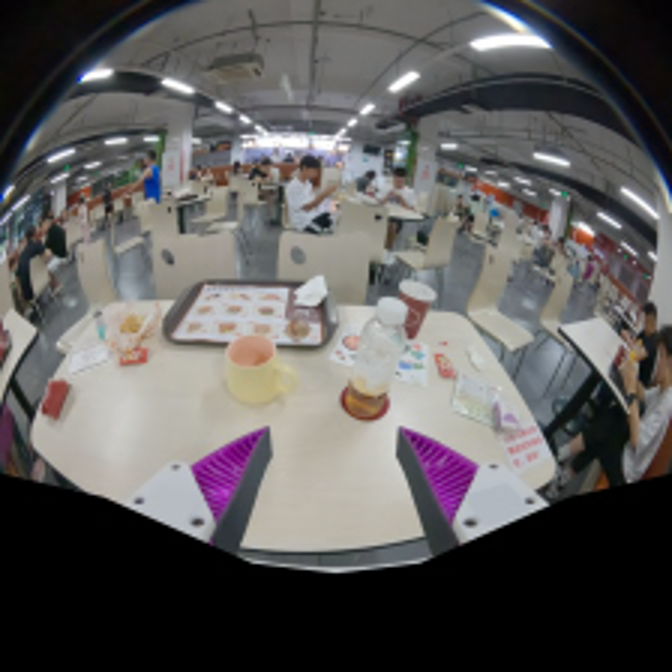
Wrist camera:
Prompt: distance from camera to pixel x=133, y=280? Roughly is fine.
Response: around 249cm

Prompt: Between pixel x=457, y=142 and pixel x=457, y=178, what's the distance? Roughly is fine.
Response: around 125cm

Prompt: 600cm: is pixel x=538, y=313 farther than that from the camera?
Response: nope

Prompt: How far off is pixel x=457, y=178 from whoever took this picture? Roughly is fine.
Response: around 628cm

